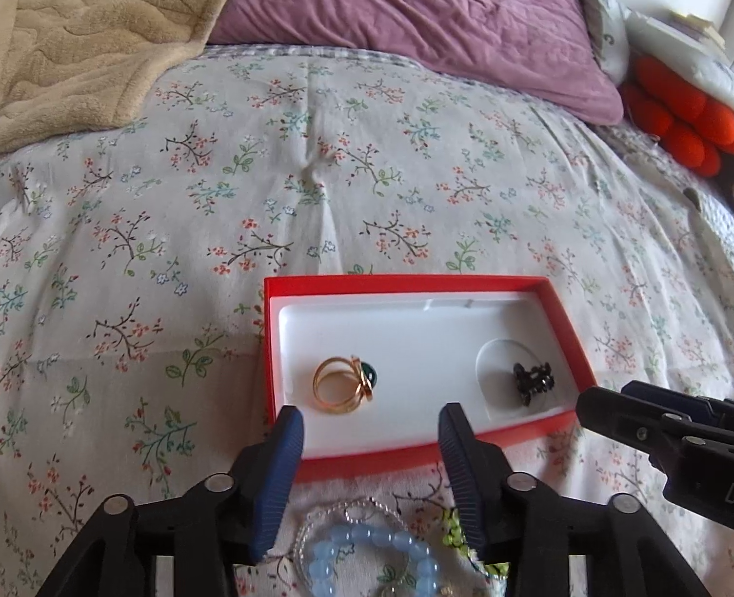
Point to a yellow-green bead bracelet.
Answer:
(453, 532)

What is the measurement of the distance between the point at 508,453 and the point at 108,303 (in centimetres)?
28.7

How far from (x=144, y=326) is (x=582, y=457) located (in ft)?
1.014

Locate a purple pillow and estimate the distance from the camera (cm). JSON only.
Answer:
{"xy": [423, 30], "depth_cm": 46.5}

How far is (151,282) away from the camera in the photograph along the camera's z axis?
219 mm

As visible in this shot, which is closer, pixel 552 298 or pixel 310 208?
pixel 552 298

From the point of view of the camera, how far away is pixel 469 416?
0.178 m

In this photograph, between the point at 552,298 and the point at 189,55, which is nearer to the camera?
the point at 552,298

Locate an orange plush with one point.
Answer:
(686, 117)

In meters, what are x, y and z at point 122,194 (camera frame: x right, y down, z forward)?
(-0.228, -0.100, 0.265)

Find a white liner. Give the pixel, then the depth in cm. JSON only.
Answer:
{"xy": [423, 352], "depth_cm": 19.4}

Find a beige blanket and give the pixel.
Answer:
[82, 59]

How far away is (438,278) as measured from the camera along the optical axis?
20.1 cm

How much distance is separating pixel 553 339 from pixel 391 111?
0.280 metres

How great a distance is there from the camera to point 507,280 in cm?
21.4

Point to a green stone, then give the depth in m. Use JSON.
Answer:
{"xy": [345, 384], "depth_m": 0.168}

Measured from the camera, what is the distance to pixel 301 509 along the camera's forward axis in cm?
16.3

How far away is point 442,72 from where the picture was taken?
512 millimetres

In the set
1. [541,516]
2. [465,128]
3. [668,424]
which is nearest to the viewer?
[541,516]

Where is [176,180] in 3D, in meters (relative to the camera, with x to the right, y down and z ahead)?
(-0.175, -0.110, 0.282)

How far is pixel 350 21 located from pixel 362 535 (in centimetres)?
63.1

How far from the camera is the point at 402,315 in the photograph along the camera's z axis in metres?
0.203

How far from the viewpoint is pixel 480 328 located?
212 millimetres
